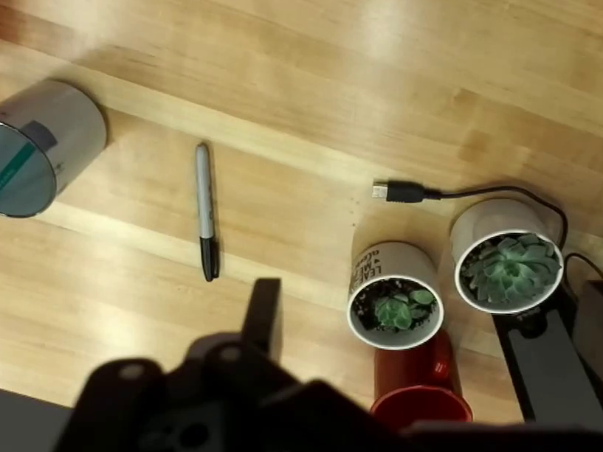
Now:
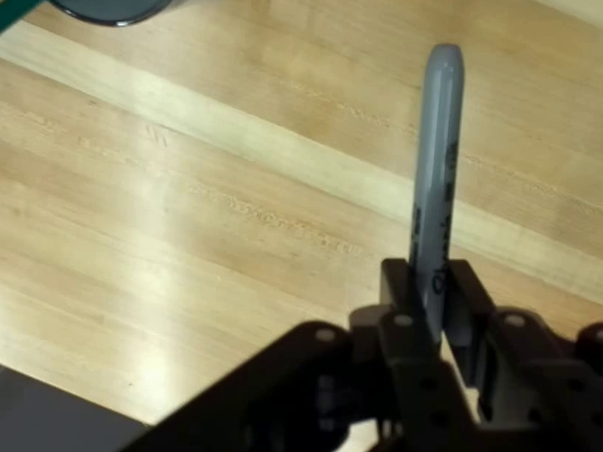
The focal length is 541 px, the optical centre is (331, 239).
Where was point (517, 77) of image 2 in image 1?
[266, 195]
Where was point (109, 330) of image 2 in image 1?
[49, 352]
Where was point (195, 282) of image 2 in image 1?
[102, 318]
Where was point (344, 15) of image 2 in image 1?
[162, 167]
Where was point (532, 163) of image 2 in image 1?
[287, 239]
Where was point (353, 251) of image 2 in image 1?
[197, 293]
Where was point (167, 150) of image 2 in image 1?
[70, 242]
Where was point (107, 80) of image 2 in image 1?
hidden
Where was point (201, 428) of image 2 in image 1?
on the gripper
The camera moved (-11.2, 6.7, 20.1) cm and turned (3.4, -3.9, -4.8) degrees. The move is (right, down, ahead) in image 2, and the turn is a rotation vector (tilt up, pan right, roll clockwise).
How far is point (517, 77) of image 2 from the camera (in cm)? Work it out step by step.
Match in image 1: (266, 195)
Lens distortion: small
With the camera's turn undone = (266, 195) rotated by (-3.4, 3.9, 4.8) degrees = (306, 224)
Disparity in x = 306 − 517 = -211 px
Pixels from centre = 306 − 331 = -25 px
Depth = (focal length × move right − pixels from centre × move ahead) ÷ disparity = (541 × (-11.2) − (-25) × 20.1) ÷ (-211) = (-6059.2 − (-502.5)) ÷ (-211) = -5556.7 ÷ (-211) = 26.3 cm
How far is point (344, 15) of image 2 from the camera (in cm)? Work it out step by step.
Match in image 1: (162, 167)
Lens distortion: small
With the camera's turn undone = (162, 167) rotated by (-3.4, 3.9, 4.8) degrees = (208, 188)
Disparity in y = 188 − 15 = 173 px
Pixels from centre = 188 − 239 = -51 px
Depth = (focal length × move down − pixels from centre × move ahead) ÷ disparity = (541 × 6.7 − (-51) × 20.1) ÷ 173 = (3624.7 − (-1025.1)) ÷ 173 = 4649.8 ÷ 173 = 26.9 cm
